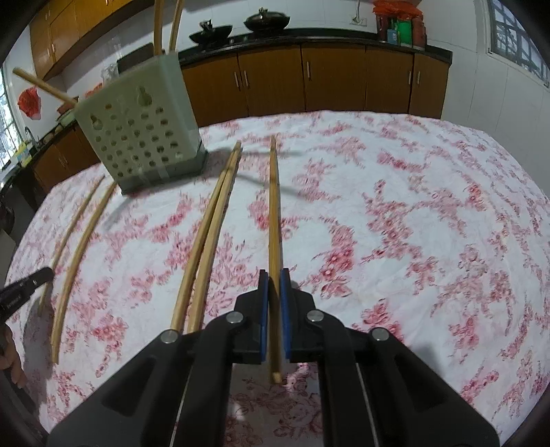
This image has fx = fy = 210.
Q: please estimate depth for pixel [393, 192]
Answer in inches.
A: approx. 7.0 inches
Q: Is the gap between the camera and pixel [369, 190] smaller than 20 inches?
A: yep
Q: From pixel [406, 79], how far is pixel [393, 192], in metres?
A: approx. 1.506 metres
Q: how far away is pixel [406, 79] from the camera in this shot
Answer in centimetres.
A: approx. 98.7 centimetres
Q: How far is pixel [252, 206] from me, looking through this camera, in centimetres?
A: approx. 18.6 centimetres
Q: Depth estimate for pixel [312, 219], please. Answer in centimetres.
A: approx. 16.8 centimetres
